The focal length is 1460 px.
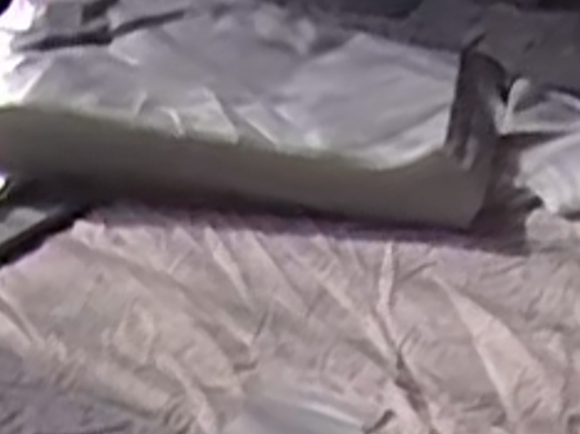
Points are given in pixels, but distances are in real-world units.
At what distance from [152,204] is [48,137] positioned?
8.4 cm

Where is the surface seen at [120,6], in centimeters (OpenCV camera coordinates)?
(-12.9, -16.0, 111.7)

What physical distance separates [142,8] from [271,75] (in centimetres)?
12.9

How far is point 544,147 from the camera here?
3.438 feet

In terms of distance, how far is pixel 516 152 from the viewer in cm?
105.7

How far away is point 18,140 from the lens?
3.272ft

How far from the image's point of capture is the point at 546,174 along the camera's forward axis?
3.362ft

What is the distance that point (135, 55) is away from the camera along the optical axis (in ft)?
3.481

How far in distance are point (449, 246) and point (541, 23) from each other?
47.2 cm

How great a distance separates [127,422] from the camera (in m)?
0.738

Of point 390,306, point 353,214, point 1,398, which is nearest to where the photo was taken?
point 1,398

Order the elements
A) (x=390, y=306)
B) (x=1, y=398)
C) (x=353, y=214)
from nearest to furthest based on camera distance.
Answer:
(x=1, y=398) < (x=390, y=306) < (x=353, y=214)

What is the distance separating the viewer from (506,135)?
3.491ft

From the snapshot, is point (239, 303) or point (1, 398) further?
point (239, 303)

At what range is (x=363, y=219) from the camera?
955 mm

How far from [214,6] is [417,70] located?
0.169m

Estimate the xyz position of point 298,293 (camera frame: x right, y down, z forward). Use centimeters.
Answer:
(0.5, 4.6, 88.1)

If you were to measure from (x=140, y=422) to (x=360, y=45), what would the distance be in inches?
18.43

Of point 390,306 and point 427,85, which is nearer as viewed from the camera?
point 390,306

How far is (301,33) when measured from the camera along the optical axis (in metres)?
1.122

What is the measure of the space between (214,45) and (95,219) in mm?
199

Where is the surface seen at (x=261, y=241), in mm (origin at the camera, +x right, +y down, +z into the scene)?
(-18, 16, 937)
